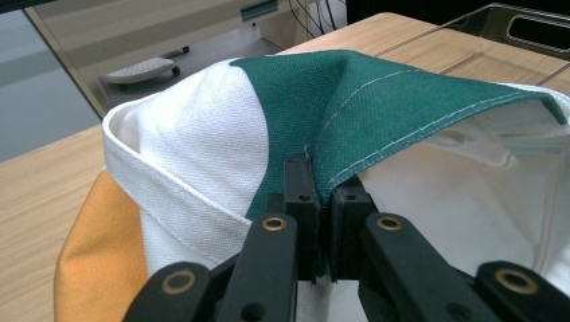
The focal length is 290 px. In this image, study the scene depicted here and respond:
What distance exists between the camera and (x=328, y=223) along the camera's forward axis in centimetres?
8.7

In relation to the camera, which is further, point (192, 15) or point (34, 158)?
point (192, 15)

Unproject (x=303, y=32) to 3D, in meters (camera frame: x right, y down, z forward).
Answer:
(0.103, -0.751, 1.701)

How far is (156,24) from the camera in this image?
129.2cm

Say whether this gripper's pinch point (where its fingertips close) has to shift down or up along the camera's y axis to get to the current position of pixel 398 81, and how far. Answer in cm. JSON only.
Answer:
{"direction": "up", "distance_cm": 3.9}

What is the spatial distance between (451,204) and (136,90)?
1.923 m

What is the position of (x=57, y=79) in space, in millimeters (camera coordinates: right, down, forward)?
(-927, -331, 1173)

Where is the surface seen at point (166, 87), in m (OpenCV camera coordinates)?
(-0.729, -0.448, 1.773)

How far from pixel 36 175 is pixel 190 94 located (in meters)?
0.387

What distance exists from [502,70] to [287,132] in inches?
18.56

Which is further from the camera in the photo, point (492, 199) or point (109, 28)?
point (109, 28)

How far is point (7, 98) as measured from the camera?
1.123 meters

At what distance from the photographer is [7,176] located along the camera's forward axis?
400 mm

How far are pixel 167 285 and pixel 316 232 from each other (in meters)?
0.041

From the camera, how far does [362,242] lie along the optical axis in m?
0.075

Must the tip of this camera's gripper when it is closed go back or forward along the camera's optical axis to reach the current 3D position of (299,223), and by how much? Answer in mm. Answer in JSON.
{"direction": "back", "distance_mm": 33}

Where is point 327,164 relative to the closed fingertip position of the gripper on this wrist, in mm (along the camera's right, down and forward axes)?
(5, -6, -13)

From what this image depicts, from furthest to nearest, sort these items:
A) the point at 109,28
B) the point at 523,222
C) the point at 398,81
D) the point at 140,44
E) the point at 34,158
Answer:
the point at 140,44, the point at 109,28, the point at 34,158, the point at 523,222, the point at 398,81

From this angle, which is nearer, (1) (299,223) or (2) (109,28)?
(1) (299,223)

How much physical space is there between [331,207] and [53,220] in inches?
14.88

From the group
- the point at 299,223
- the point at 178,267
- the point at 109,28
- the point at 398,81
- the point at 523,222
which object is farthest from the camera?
the point at 109,28

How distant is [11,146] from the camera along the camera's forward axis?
1.216 m

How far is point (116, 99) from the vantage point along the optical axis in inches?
68.13

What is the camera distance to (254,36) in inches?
86.02

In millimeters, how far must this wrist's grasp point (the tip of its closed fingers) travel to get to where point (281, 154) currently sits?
23

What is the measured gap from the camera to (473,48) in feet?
1.581
